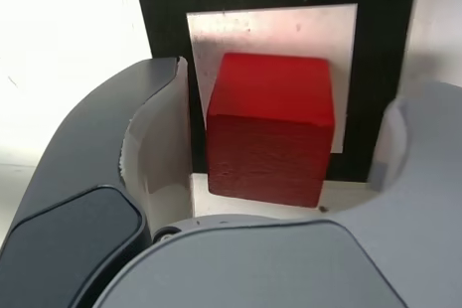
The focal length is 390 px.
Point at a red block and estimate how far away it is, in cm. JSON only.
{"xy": [269, 113], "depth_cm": 12.5}
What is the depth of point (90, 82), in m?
0.183
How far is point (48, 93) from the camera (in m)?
0.194
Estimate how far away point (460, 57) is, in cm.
13.6
